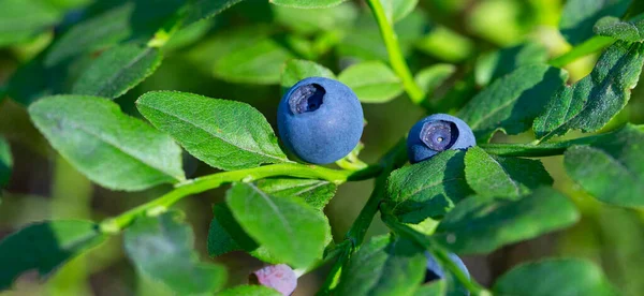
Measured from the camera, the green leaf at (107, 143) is 3.7 in away.
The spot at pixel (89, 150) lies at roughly 3.7 in from the camera.
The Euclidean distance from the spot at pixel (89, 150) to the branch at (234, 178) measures 0.5 in.
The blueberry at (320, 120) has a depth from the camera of 3.9 in.
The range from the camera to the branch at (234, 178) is 3.9 in.
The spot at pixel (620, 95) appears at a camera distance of 3.9 in.
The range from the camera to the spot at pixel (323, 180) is 4.2 in.
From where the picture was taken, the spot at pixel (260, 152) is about 4.1 in away.
